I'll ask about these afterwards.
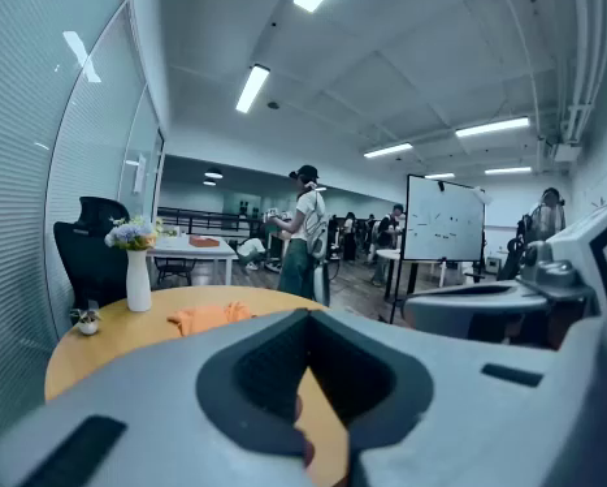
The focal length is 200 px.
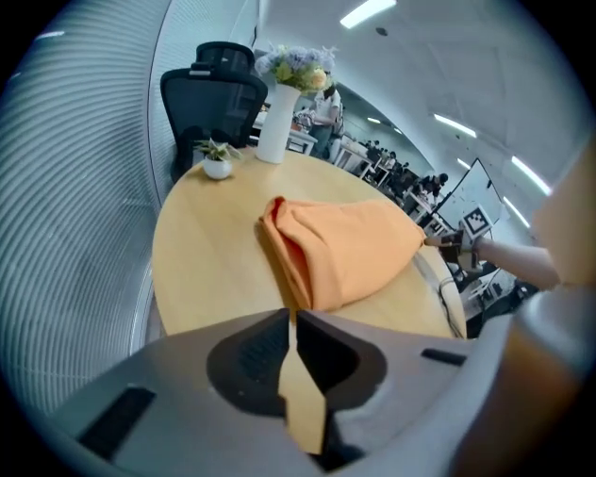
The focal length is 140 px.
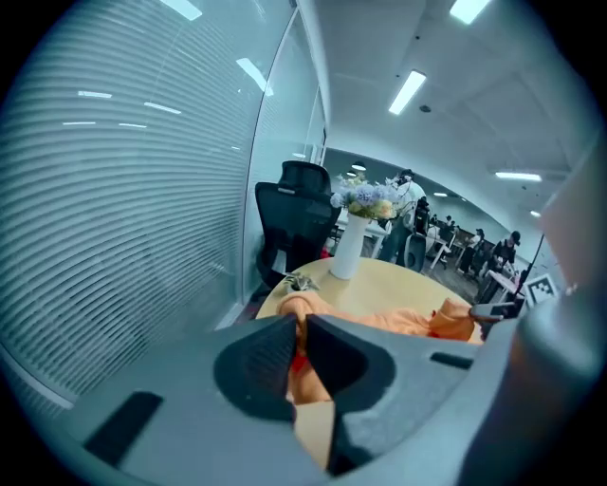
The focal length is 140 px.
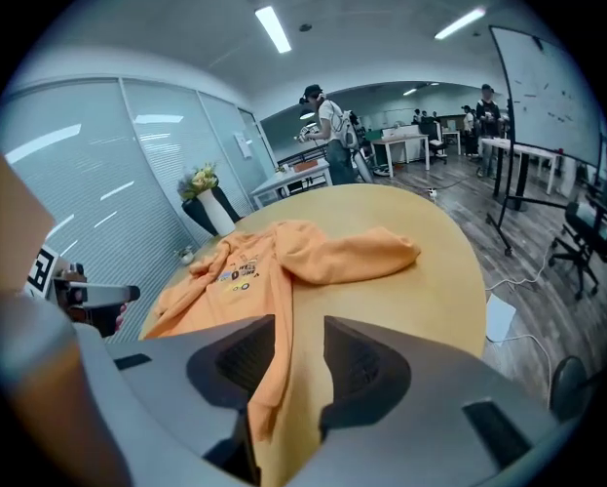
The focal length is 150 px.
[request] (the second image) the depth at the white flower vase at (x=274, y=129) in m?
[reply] Judging by eye, the white flower vase at (x=274, y=129) is 0.36 meters from the camera.
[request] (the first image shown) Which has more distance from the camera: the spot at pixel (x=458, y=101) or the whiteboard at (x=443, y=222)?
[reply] From the camera's viewpoint, the farther of the whiteboard at (x=443, y=222) and the spot at pixel (x=458, y=101) is the spot at pixel (x=458, y=101).
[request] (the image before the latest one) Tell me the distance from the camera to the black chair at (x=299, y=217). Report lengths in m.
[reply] Along the camera's viewing axis, the black chair at (x=299, y=217) is 0.75 meters out.
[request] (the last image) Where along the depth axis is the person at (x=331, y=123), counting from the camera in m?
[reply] The camera is separated from the person at (x=331, y=123) by 1.28 meters.
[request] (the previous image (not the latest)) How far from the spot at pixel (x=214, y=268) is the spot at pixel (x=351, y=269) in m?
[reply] The spot at pixel (x=351, y=269) and the spot at pixel (x=214, y=268) are 0.67 meters apart.
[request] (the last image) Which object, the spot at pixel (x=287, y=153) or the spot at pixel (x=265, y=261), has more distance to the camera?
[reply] Comparing the spot at pixel (x=287, y=153) with the spot at pixel (x=265, y=261), the object at greater depth is the spot at pixel (x=287, y=153).
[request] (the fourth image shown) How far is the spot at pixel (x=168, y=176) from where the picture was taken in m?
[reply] Seen from the camera, the spot at pixel (x=168, y=176) lies at a depth of 0.86 meters.
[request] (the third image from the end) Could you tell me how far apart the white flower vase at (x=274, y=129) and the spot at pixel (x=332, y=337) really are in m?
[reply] From the white flower vase at (x=274, y=129) to the spot at pixel (x=332, y=337) it is 0.49 meters.
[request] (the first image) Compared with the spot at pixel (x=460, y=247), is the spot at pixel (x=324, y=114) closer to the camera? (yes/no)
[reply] No
